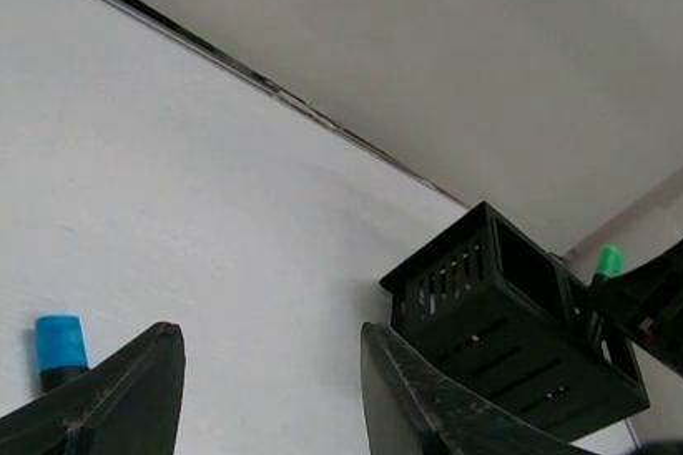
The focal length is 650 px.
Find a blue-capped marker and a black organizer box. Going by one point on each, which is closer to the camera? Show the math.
Blue-capped marker: pixel (60, 334), depth ≈ 35.5 cm
Black organizer box: pixel (487, 304), depth ≈ 47.9 cm
Compare the depths: 35.5 < 47.9
Closer: blue-capped marker
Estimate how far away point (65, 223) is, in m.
0.420
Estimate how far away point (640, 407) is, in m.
0.523
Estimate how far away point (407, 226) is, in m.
0.717
